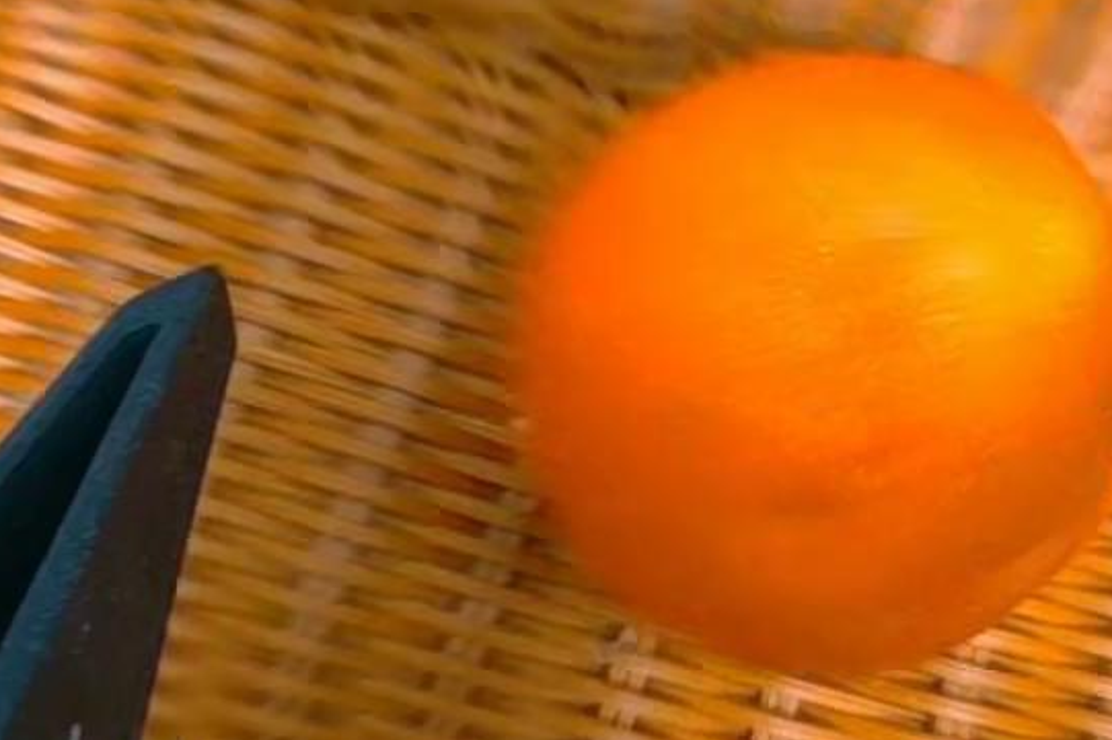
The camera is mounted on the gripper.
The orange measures 0.07 metres across.
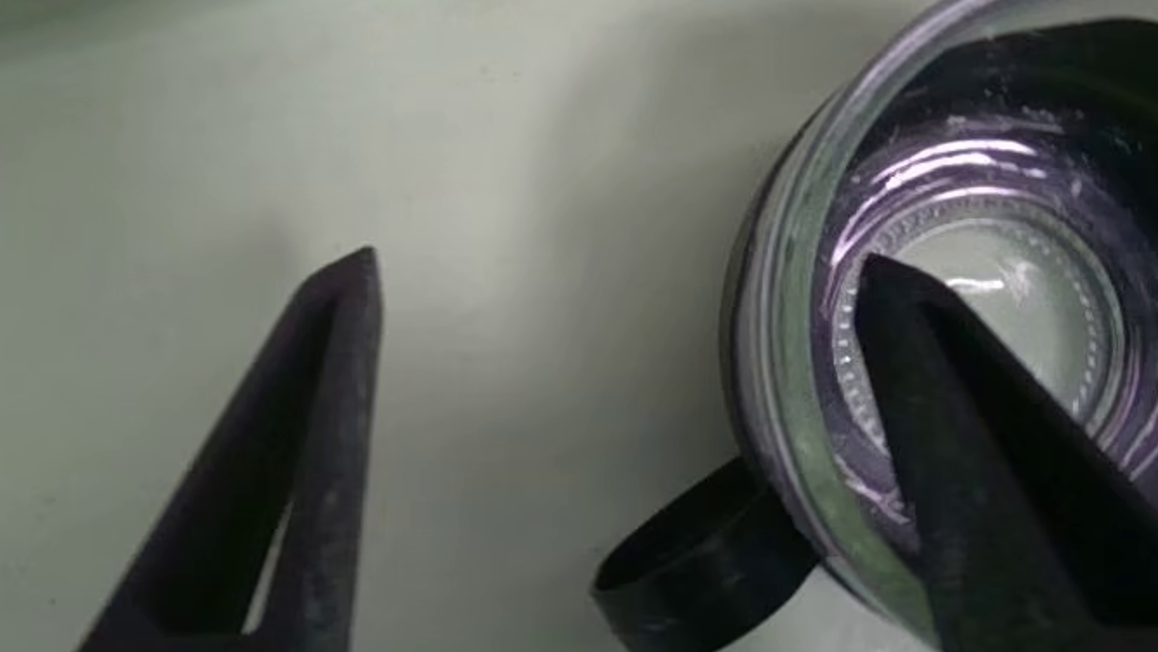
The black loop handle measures 0.02 metres across.
